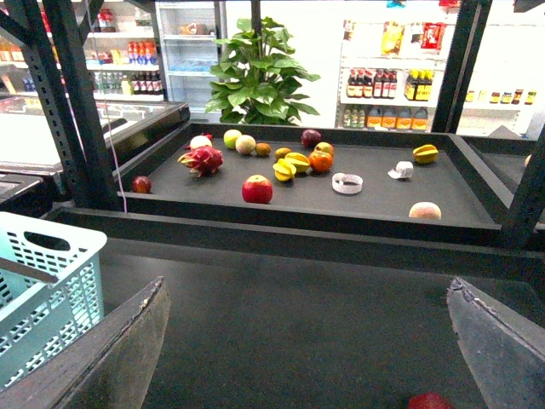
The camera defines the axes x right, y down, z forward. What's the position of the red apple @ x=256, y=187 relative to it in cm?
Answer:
(-4.8, -6.4, 101.1)
